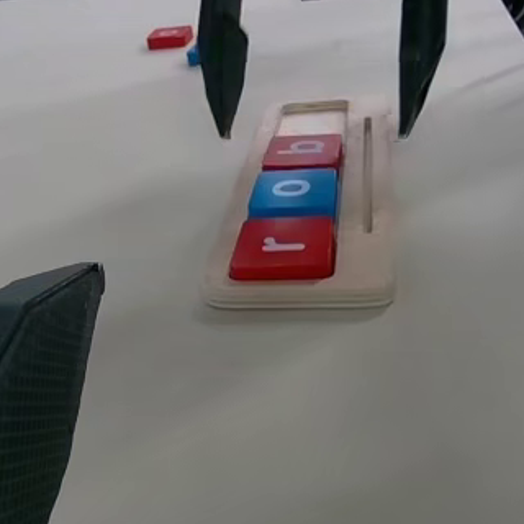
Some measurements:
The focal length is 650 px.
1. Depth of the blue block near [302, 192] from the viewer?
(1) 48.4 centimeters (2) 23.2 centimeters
2
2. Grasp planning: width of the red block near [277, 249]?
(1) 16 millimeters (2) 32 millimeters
2
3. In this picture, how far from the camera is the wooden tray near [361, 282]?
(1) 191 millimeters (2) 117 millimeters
1
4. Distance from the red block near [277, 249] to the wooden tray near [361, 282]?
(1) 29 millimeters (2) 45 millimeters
1
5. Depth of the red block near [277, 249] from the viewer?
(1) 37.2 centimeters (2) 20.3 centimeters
2
